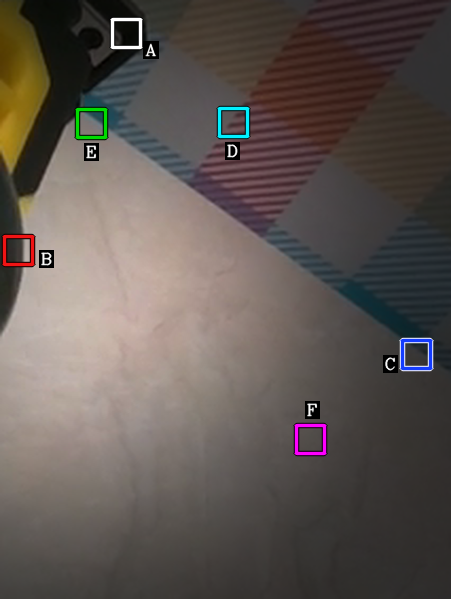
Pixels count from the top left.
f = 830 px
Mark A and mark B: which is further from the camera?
mark A
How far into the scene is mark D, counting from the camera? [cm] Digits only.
74.9
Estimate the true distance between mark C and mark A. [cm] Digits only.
59.4
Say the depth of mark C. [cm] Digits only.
74.0
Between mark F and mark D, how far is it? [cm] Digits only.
30.8
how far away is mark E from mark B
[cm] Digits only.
62.1
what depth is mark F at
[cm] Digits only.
58.0
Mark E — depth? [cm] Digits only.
70.5
